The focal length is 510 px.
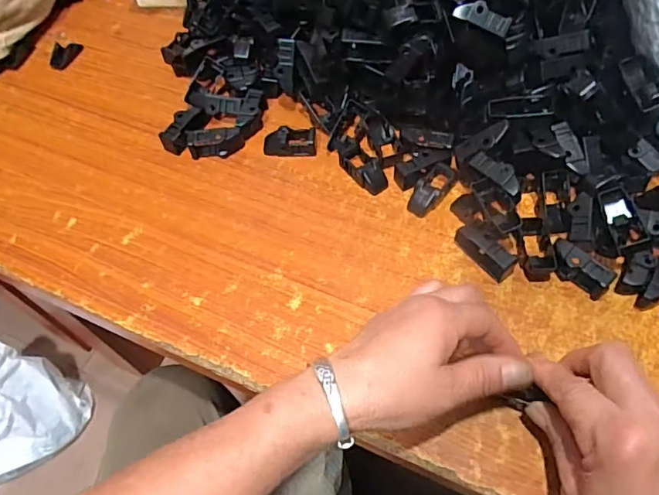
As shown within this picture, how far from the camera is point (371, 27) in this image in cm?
44.8

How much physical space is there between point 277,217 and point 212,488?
238mm

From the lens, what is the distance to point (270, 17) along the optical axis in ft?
1.668

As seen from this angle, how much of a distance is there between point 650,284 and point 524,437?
0.493 feet

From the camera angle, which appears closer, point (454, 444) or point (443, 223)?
point (454, 444)

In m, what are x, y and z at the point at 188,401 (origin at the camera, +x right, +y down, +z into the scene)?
(-0.133, 0.146, 0.484)

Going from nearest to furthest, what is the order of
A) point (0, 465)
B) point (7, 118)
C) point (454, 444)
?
point (454, 444) < point (7, 118) < point (0, 465)

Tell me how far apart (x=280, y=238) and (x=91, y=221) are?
17.2 cm

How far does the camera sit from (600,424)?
0.258 meters

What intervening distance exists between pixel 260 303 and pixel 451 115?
25.1 cm

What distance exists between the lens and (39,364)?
3.015 ft

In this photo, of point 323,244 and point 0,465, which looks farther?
point 0,465

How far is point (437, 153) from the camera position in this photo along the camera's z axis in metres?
0.441

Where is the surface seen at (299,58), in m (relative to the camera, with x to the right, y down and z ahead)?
(-0.028, -0.174, 0.470)

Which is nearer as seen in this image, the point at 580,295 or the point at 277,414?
the point at 277,414

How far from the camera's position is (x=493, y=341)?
33.2cm

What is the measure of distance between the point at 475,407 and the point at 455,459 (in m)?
0.036

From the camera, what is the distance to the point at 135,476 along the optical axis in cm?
26.4

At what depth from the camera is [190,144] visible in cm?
47.6

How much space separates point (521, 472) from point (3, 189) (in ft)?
1.632

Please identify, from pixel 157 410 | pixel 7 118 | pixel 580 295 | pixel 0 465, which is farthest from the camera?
pixel 0 465

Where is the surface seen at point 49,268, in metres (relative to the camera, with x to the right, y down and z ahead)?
(-0.233, 0.018, 0.428)

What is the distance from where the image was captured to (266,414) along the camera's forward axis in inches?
10.91
